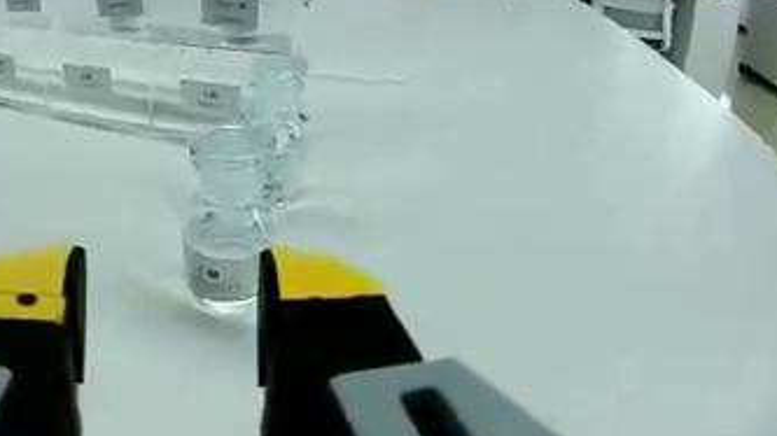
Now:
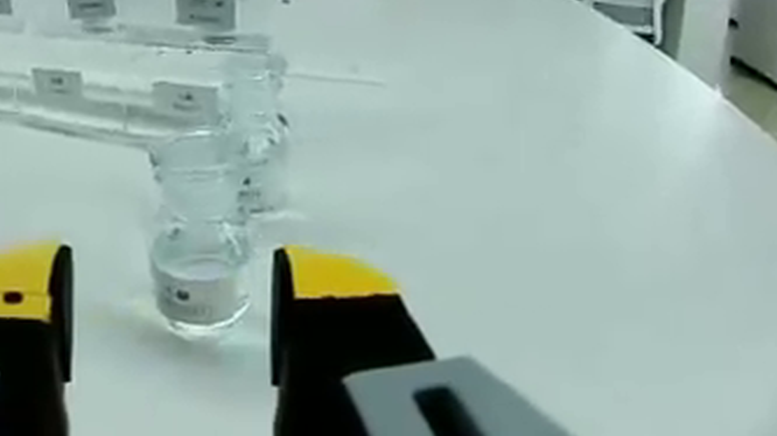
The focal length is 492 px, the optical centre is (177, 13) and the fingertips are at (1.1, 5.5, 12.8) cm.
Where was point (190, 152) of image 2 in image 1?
[224, 143]
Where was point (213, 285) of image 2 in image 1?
[240, 264]
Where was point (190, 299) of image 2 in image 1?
[219, 277]
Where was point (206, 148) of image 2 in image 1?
[238, 139]
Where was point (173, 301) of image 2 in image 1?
[204, 280]
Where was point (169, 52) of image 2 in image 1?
[191, 51]
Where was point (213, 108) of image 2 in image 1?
[235, 106]
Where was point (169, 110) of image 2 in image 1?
[194, 107]
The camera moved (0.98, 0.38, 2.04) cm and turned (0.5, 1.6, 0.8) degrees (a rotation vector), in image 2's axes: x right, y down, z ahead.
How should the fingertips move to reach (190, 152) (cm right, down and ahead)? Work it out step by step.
Match in image 1: (224, 143)
Lens distortion: small
With the camera's turn undone = (224, 143) rotated by (-0.5, -1.6, -0.8) degrees = (212, 147)
Disparity in x = 212 - 190 = 22 px
Pixels from centre = 212 - 177 = 35 px
Depth = (focal length * move right - pixels from centre * move ahead) / disparity = (492 * 0.98 - 35 * 2.04) / 22 = (482.16 - 71.4) / 22 = 410.76 / 22 = 18.7 cm
Right of the camera ≈ 0.5 cm
Down from the camera ≈ 5.5 cm
From the fingertips = (right, down, depth) - fingertips = (0.5, 5.5, 18.7) - (1.1, 5.5, 12.8) = (-0.6, 0.0, 5.9) cm
Between the fingers? no
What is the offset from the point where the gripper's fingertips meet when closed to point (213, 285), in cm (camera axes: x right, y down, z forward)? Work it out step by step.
Match in image 1: (240, 264)
Lens distortion: too large to triangulate
Depth ≈ 17.0 cm
Right of the camera ≈ 1.4 cm
Down from the camera ≈ 10.6 cm
From the fingertips = (right, down, depth) - fingertips = (1.4, 10.6, 17.0) - (1.1, 5.5, 12.8) = (0.3, 5.1, 4.2) cm
Between the fingers? no
